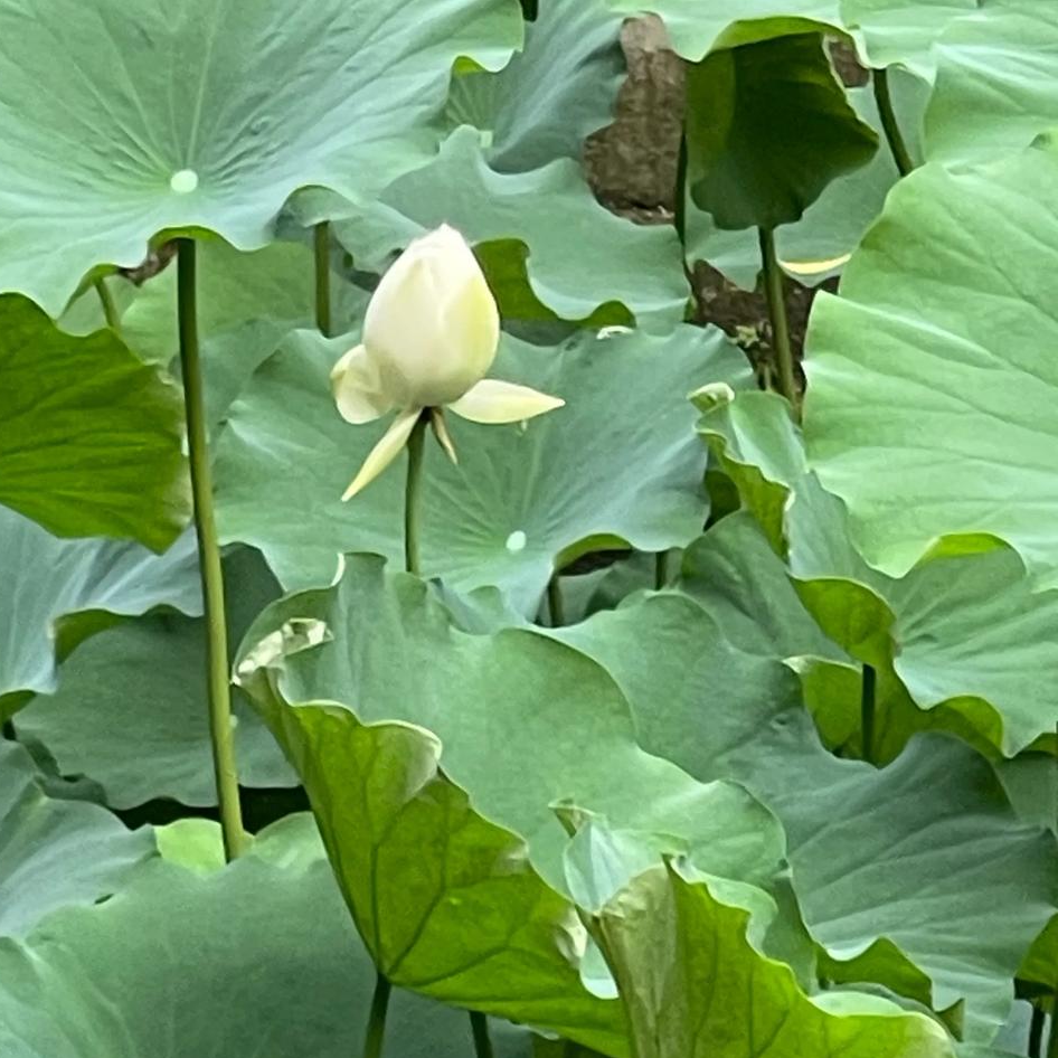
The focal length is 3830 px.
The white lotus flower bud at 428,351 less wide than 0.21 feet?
no

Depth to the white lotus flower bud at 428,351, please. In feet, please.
7.1 feet, roughly.

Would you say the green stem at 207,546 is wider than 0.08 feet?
no

